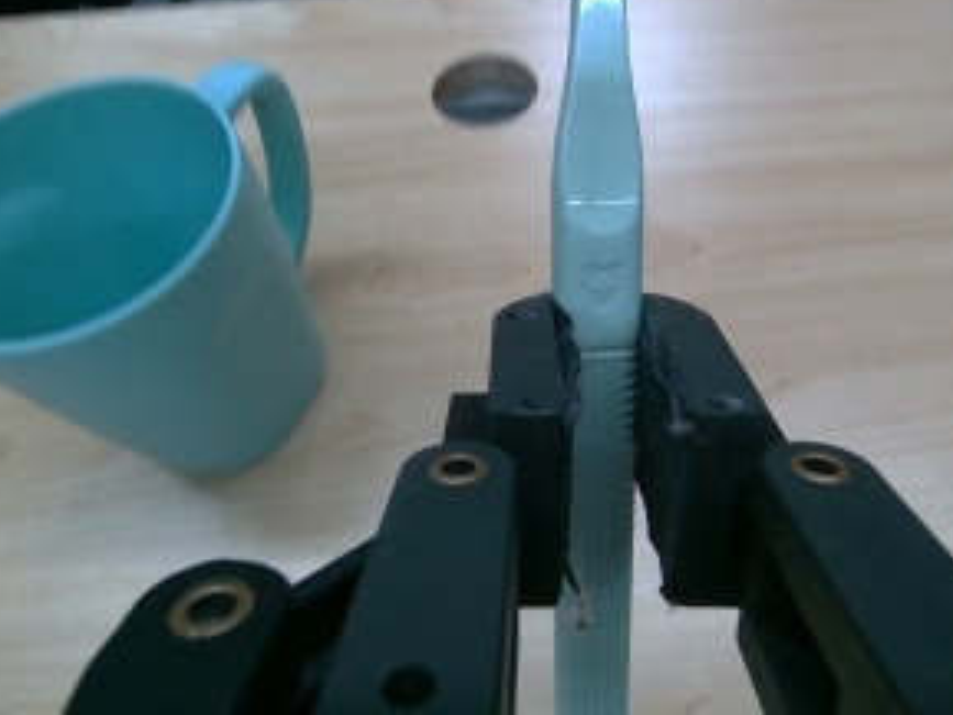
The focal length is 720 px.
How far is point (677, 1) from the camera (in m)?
0.364
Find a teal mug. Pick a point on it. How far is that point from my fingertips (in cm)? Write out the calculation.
Where the fingertips would meet: at (596, 360), depth ≈ 11.2 cm
Teal mug: at (90, 252), depth ≈ 22.1 cm
Forward = object depth - fingertip depth = 22.1 - 11.2 = 10.9 cm
Right of the fingertips ≈ -14.8 cm
Down from the fingertips ≈ -2.7 cm
Total distance = √(forward² + right² + down²) = √(10.9² + (-14.8)² + (-2.7)²) = 18.6 cm
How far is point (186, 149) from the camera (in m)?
0.208
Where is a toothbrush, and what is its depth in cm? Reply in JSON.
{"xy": [595, 179], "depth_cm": 9.0}
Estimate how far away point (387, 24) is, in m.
0.364
